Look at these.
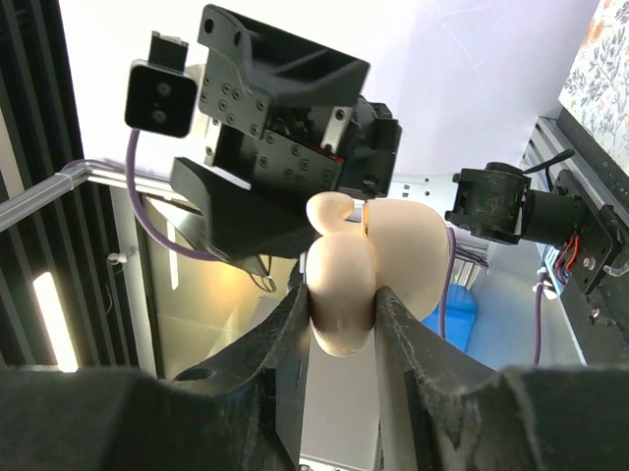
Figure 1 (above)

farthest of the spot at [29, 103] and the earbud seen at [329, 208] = spot at [29, 103]
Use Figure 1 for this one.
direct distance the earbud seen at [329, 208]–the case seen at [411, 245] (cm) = 3
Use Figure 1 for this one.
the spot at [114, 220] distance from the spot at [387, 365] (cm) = 331
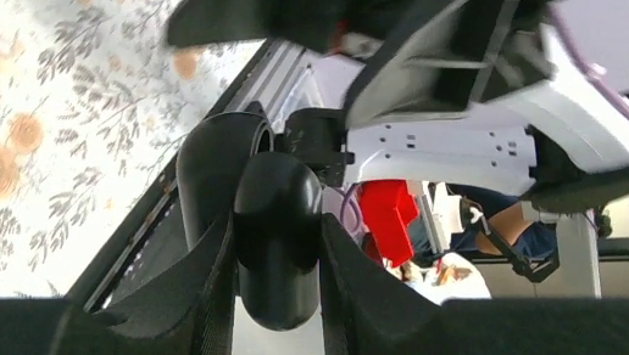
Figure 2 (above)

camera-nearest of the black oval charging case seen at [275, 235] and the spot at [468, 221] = black oval charging case seen at [275, 235]
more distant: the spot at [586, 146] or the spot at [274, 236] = spot at [586, 146]
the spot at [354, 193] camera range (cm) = 100
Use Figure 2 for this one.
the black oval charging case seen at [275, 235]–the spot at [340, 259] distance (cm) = 3
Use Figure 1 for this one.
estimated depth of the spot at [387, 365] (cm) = 9
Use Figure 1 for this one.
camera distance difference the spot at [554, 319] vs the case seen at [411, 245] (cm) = 36
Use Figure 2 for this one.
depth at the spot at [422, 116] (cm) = 22
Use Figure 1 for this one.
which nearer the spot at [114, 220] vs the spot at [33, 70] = spot at [33, 70]
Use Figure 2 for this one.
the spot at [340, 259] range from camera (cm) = 11
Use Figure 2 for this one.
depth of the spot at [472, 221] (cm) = 158
